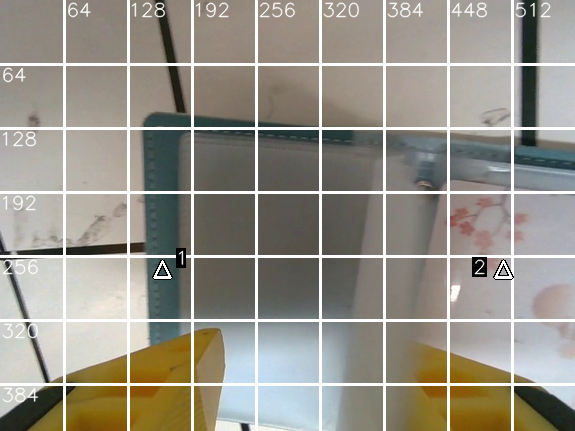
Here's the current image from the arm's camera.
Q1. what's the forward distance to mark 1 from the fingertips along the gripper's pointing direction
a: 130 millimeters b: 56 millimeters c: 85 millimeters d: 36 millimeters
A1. d

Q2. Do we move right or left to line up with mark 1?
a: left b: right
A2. a

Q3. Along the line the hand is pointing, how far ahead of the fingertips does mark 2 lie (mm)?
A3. 10 millimeters.

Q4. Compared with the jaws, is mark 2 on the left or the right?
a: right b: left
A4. a

